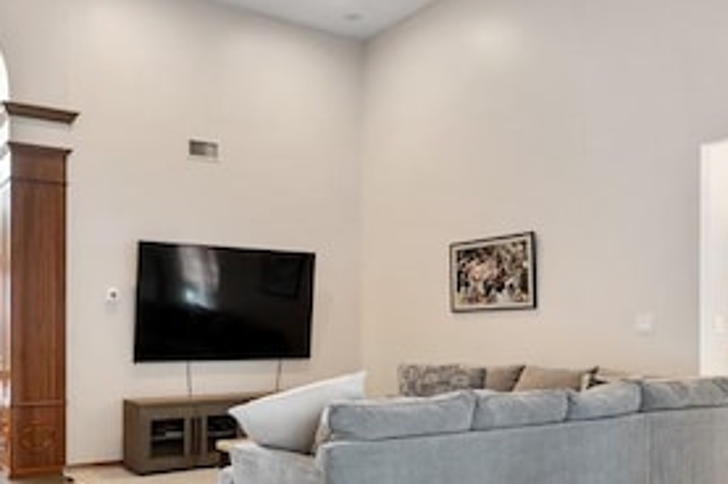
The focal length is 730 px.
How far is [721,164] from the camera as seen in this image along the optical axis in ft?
17.7

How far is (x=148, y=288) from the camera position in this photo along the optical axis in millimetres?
6283

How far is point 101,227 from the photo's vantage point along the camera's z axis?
6.13m

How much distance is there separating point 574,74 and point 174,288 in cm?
369

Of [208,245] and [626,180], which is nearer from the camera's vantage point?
[626,180]

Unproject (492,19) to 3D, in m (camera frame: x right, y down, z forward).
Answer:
(1.04, -1.84, 6.78)

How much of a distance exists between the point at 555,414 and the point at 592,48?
351 centimetres

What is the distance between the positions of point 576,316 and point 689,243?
0.97 meters

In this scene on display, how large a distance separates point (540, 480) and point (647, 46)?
3602 millimetres

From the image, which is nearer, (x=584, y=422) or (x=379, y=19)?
(x=584, y=422)

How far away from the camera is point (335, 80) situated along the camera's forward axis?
26.1ft

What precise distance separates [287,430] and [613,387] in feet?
5.83

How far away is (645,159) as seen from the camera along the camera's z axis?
18.5 feet

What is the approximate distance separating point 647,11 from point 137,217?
424 centimetres

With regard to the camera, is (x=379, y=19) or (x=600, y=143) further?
(x=379, y=19)

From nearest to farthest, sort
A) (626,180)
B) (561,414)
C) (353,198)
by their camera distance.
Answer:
1. (561,414)
2. (626,180)
3. (353,198)

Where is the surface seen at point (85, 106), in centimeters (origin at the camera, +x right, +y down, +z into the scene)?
(-239, -113, 617)

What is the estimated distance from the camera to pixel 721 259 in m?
5.37

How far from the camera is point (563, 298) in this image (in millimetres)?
5985

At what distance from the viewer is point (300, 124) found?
762 centimetres

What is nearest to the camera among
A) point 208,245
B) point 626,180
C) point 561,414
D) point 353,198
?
point 561,414

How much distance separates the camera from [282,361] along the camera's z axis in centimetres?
718

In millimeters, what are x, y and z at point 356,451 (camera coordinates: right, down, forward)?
(-39, 803, 2734)
